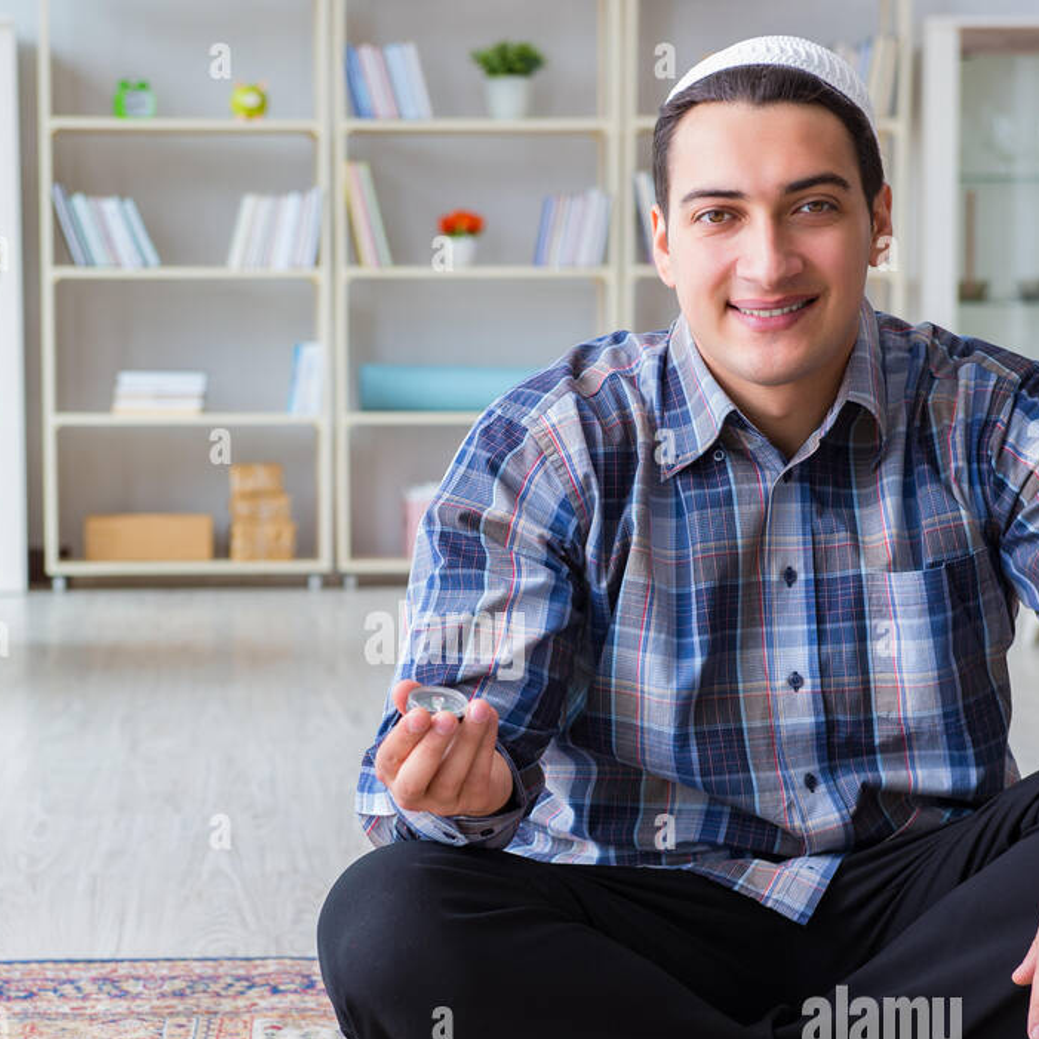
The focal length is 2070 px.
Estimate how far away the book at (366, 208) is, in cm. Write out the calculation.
Opposite edges: (353, 160), (374, 268)
True span ≈ 31.3 cm
Span in the image = √((374 - 353)² + (268 - 160)²) = 110 px
Distance = focal length · true span / span in the image = 2070 · 31.3 / 110 = 589.0 cm
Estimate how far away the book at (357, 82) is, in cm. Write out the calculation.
Opposite edges: (351, 45), (362, 119)
True span ≈ 21.1 cm
Span in the image = √((362 - 351)² + (119 - 45)²) = 75 px
Distance = focal length · true span / span in the image = 2070 · 21.1 / 75 = 582.4 cm
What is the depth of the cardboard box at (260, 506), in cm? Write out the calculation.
Opposite edges: (229, 505), (291, 504)
True span ≈ 17.8 cm
Span in the image = √((291 - 229)² + (505 - 504)²) = 62 px
Distance = focal length · true span / span in the image = 2070 · 17.8 / 62 = 594.3 cm
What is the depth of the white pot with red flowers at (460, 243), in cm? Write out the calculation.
Opposite edges: (459, 208), (459, 269)
True span ≈ 17.4 cm
Span in the image = 269 - 208 = 61 px
Distance = focal length · true span / span in the image = 2070 · 17.4 / 61 = 590.5 cm
